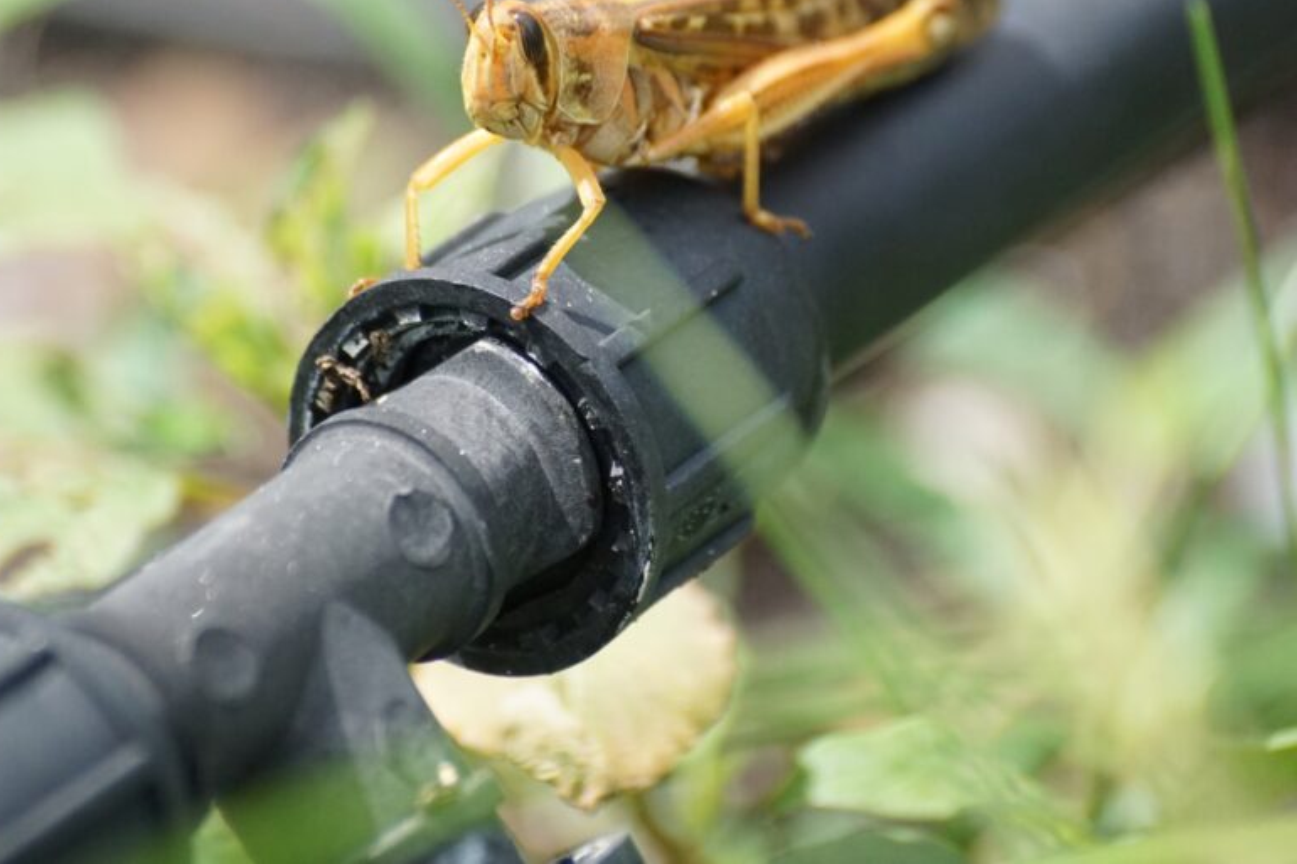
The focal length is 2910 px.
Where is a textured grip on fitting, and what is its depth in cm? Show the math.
Position in the image: (624, 379)
Opposite edges: (312, 344), (819, 416)
Size in the image = √((819 - 312)² + (416 - 344)²) = 512 px
Actual size ≈ 3.6 cm
Distance = focal length × actual size / size in the image = 2910 × 3.6 / 512 = 20.5 cm
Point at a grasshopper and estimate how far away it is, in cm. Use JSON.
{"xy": [696, 69], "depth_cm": 25.4}
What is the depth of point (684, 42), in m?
0.25
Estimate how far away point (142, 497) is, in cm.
25.8
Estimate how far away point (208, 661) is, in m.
0.18
